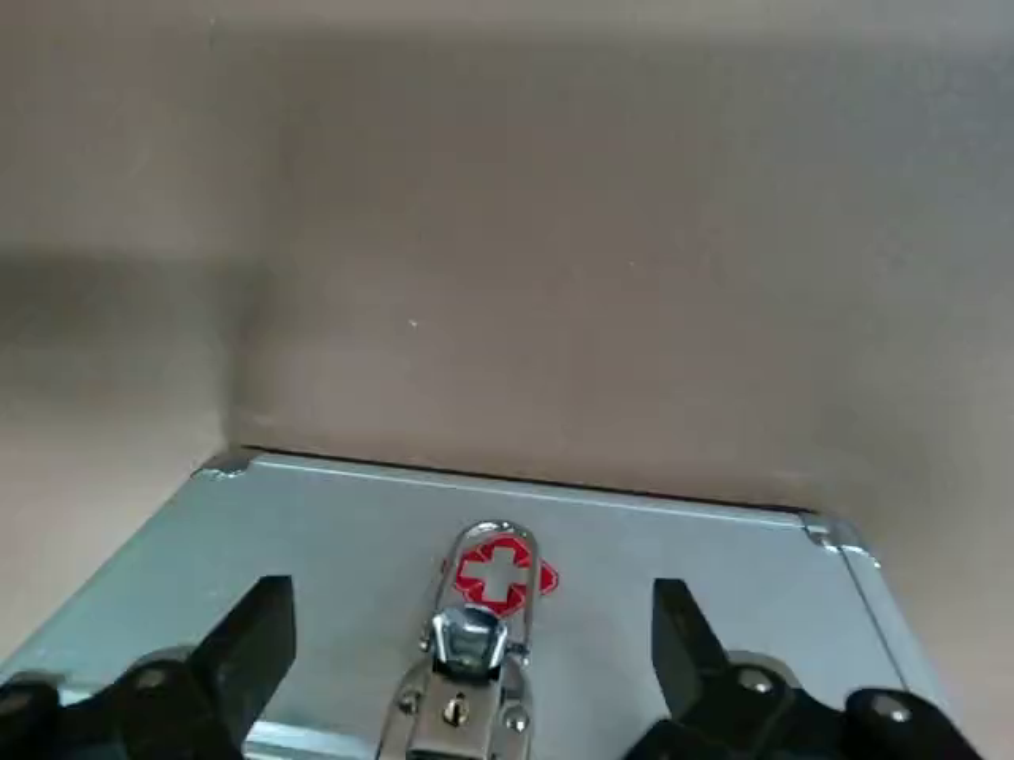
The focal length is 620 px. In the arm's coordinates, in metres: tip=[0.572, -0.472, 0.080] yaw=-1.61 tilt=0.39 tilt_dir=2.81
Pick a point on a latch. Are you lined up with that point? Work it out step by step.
Latch: at (474, 640)
Going straight down, the gripper lands at: (517, 418)
Error right in the picture ≈ 0.000 m
Error up in the picture ≈ -0.009 m
Picture right, in the arm's axes = (cos(yaw), sin(yaw)) = (cos(-1.61), sin(-1.61)) = (-0.039, -0.999)
Picture up, in the arm's axes = (-sin(yaw), cos(yaw)) = (0.999, -0.039)
Move = error right × picture right + error up × picture up = 0.000 × (-0.039, -0.999) + (-0.009) × (0.999, -0.039) = (-0.009, 0.000) m
Target = tip + move = (0.572, -0.472) + (-0.009, 0.000) = (0.563, -0.472) m
Distance to move = √((-0.009)² + 0.000²) = 0.009 m
Lined up (within 0.02 m)? 0.009 < 0.02, so yes
